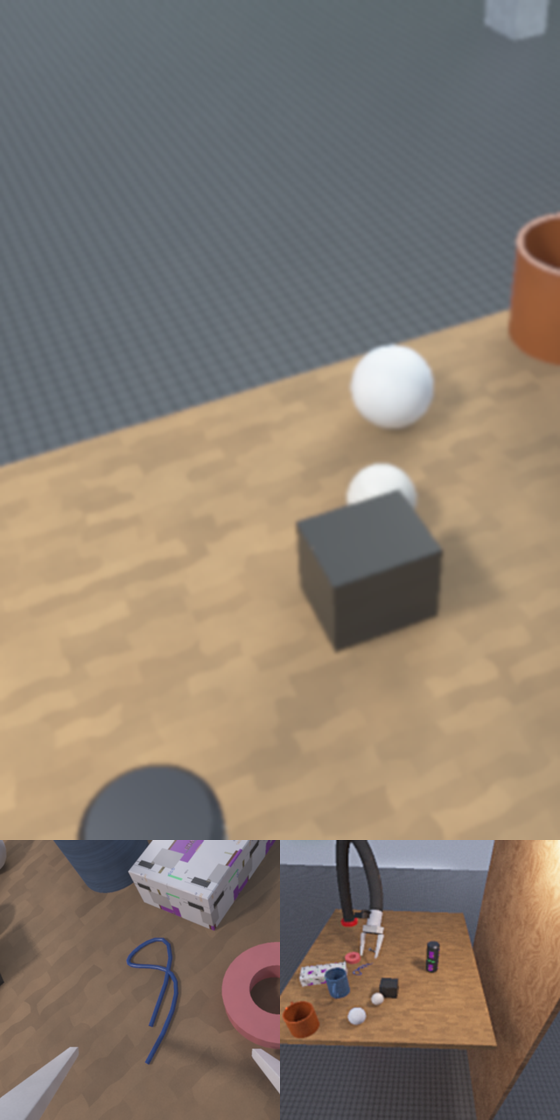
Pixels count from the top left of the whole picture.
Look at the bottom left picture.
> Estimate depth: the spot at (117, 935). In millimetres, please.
245
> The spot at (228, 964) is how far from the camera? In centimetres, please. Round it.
20
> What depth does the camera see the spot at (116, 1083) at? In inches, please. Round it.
8
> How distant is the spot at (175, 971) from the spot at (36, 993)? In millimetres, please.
130
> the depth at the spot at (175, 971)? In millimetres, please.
210
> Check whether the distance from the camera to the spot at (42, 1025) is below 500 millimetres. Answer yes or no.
yes
